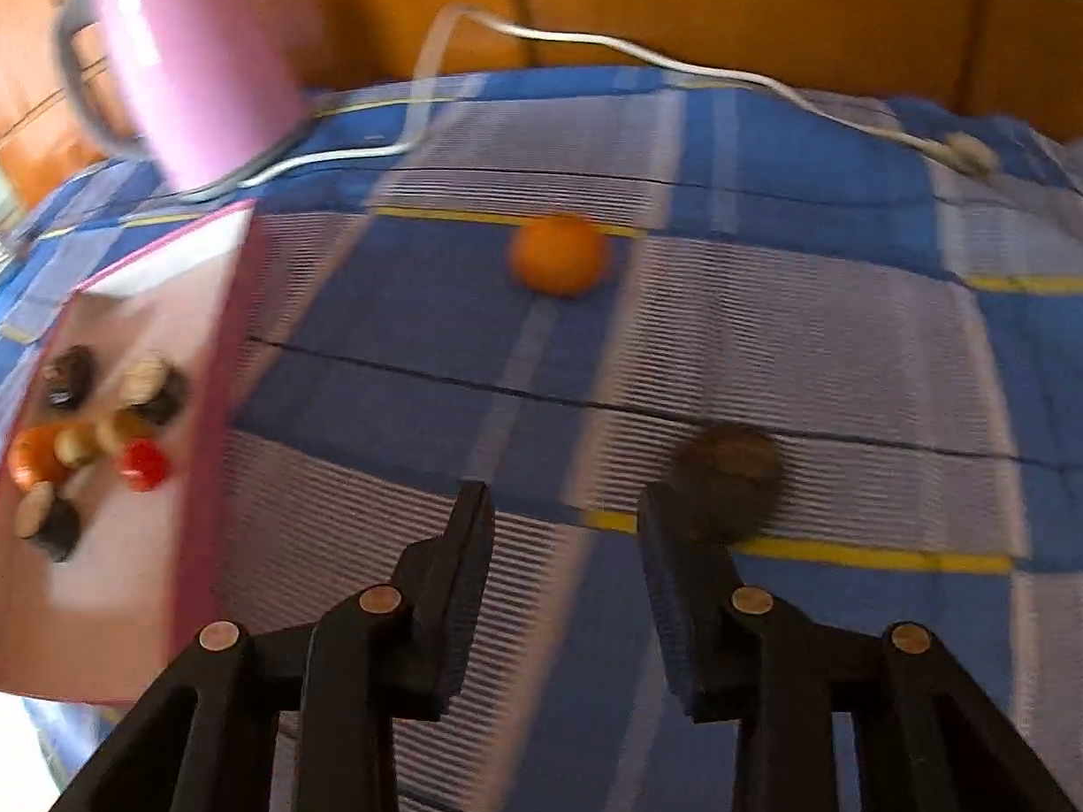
Q: Suppose a robot must pull the tray @ [161, 290], not push it, so it ends up further off-centre in the image. Which side of the tray @ [161, 290] should the gripper hold, right or left?
A: Left.
Q: Which direction, right or left, would a camera pan that heads away from the tray @ [161, 290]?
A: Right.
